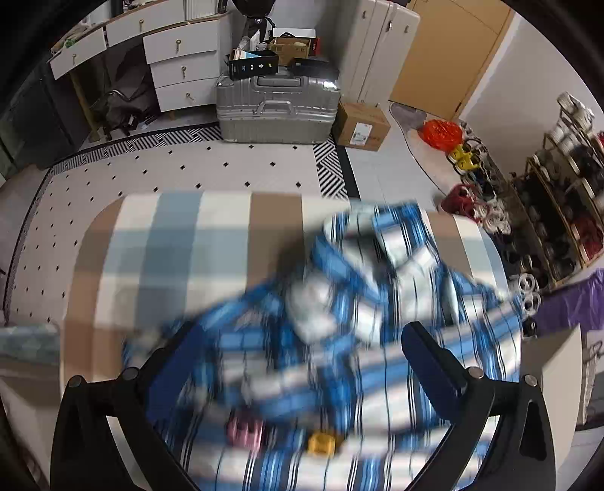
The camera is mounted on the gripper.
By how much does the camera's distance to point [395, 75] exceed its distance to point [371, 382]? Give it in meters. No need to be exact. 0.58 m.
Find the depth of point [322, 272]. Give it in meters. No need to be exact. 0.19 m.
Give me the direct distance from point [352, 434] to point [395, 75]. Give it in meters. No need to be exact. 1.19 m.
Find the distance between point [299, 238] and the camera. Give it in meters. No need to be exact. 0.21 m.
Point [232, 412] and point [285, 79]: how much farther off is the second one? Give it in meters. No need to be exact. 0.49 m.
Depth estimate for point [352, 434], please. Give it in meters. No need to be exact. 0.14 m.
